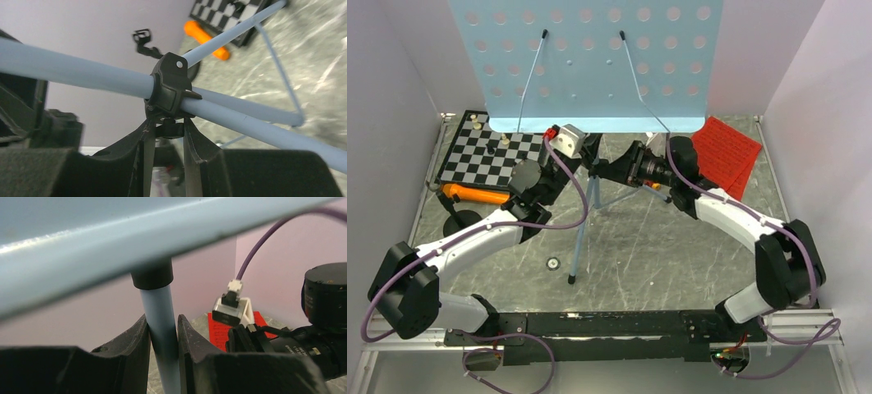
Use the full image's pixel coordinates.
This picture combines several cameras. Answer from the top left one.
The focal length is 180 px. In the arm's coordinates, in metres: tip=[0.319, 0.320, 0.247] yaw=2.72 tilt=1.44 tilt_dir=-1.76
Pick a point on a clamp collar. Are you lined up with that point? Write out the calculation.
Clamp collar: pixel (170, 88)
Going straight down, the gripper lands at: (314, 144)
Offset right in the image ≈ 0.030 m (measured in the arm's xy plane; from this camera angle, the point appears left of the landing spot)
Offset up in the image ≈ 0.012 m
Image right, in the arm's axes = (cos(yaw), sin(yaw)) = (cos(2.72), sin(2.72)) = (-0.912, 0.409)
Image up, in the arm's axes = (-sin(yaw), cos(yaw)) = (-0.409, -0.912)
Move = offset right · image right + offset up · image up = 0.030 · (-0.912, 0.409) + 0.012 · (-0.409, -0.912) = (-0.032, 0.001) m
New position = tip + move = (0.319, 0.320) + (-0.032, 0.001) = (0.287, 0.321) m
Length of the move = √((-0.032)² + 0.001²) = 0.032 m
Lined up (within 0.02 m)? 0.032 ≥ 0.02, so no
